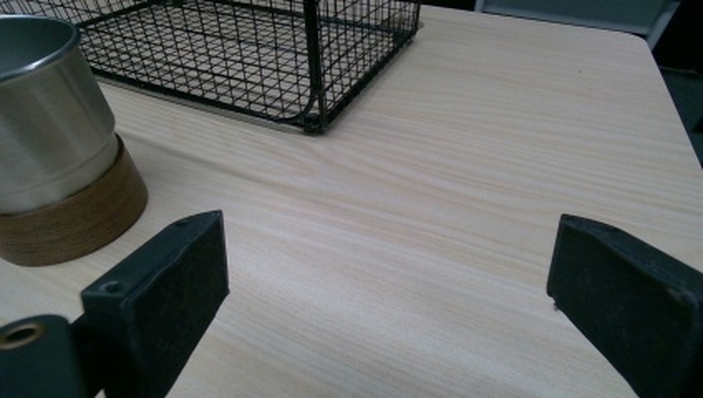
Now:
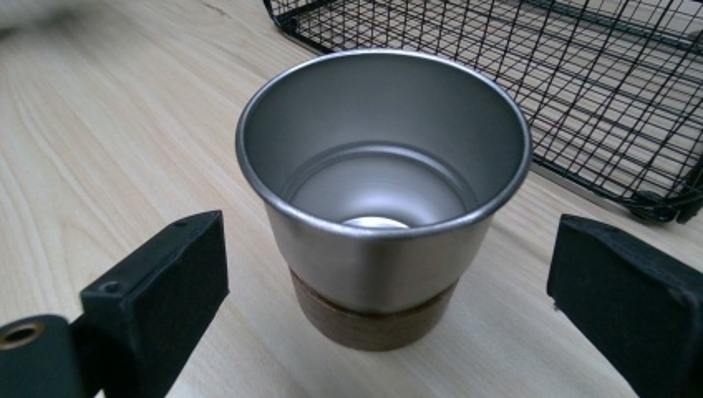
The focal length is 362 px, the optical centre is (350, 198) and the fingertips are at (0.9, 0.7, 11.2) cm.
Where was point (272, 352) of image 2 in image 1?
out of view
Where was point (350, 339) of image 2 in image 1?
[28, 252]
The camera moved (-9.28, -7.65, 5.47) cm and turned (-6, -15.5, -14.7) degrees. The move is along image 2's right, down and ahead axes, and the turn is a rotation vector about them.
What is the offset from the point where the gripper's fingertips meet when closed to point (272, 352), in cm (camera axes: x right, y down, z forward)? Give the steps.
Match in image 1: out of view, so can't triangulate
Estimated depth: about 14.0 cm
Right of the camera = (x - centre x) * depth / focal length = (272 - 350) * 14.0 / 362 = -3.0 cm
Down from the camera = (y - centre y) * depth / focal length = (352 - 198) * 14.0 / 362 = 6.0 cm
From the fingertips = (right, down, depth) - fingertips = (-3.0, 6.0, 14.0) - (0.9, 0.7, 11.2) = (-3.9, 5.3, 2.8) cm
Between the fingers? no
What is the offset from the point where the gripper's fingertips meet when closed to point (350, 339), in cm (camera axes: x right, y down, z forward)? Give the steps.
Match in image 1: (28, 252)
Lens distortion: small
Without the rotation = (28, 252) rotated by (6, 15.5, 14.7) degrees = (173, 150)
Parallax in y = 150 - 339 = -189 px
Pixels from centre = 150 - 198 = -48 px
Depth = (focal length * move down - pixels from centre * move ahead) / parallax = (362 * (-7.65) - (-48) * 5.47) / (-189) = (-2769.3 - (-262.56)) / (-189) = -2506.74 / (-189) = 13.3 cm
Right of the camera = (x - centre x) * depth / focal length = (350 - 350) * 13.3 / 362 = 0.0 cm
Down from the camera = (y - centre y) * depth / focal length = (339 - 198) * 13.3 / 362 = 5.2 cm
From the fingertips = (right, down, depth) - fingertips = (0.0, 5.2, 13.3) - (0.9, 0.7, 11.2) = (-0.9, 4.5, 2.1) cm
Between the fingers? no
